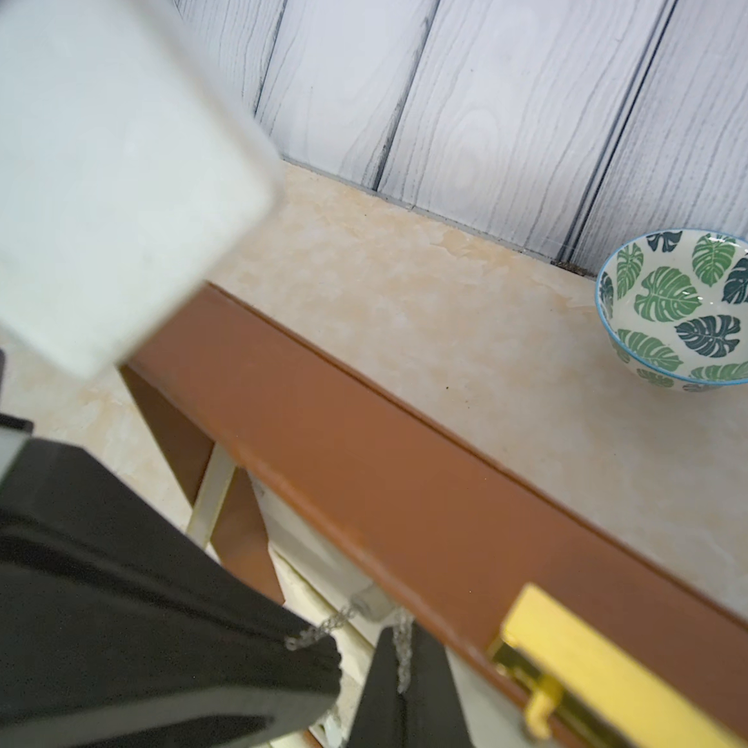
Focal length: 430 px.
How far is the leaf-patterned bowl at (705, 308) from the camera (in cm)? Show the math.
Actual size ≈ 10.2 cm
Edge pixels: (689, 230), (719, 386)
Size in pixels = sqrt((719 - 689)^2 + (386 - 230)^2) = 159 px
Distance from the camera = focal length * actual size / size in pixels = 430 * 10.2 / 159 = 27.6 cm
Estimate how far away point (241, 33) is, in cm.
46.4
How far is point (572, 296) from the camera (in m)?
0.354
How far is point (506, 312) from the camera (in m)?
0.357
